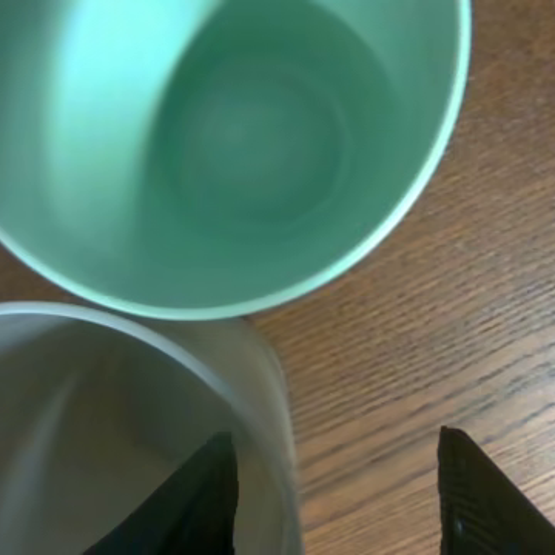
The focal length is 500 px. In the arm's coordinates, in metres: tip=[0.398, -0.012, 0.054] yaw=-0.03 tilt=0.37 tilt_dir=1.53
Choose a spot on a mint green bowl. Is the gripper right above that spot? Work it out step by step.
Mint green bowl: pixel (191, 144)
Going straight down, the gripper lands at: (325, 375)
Offset right in the picture ≈ -0.040 m
Offset up in the picture ≈ 0.071 m
Picture right, in the arm's axes = (cos(yaw), sin(yaw)) = (cos(-0.03), sin(-0.03)) = (1.000, -0.030)
Picture up, in the arm's axes = (-sin(yaw), cos(yaw)) = (0.030, 1.000)
Move = offset right * picture right + offset up * picture up = -0.040 * (1.000, -0.030) + 0.071 * (0.030, 1.000) = (-0.038, 0.072) m
Goal = tip + move = (0.398, -0.012) + (-0.038, 0.072) = (0.360, 0.060) m
Length of the move = sqrt((-0.038)^2 + 0.072^2) = 0.081 m
Lined up (within 0.02 m)? 0.081 >= 0.02, so no
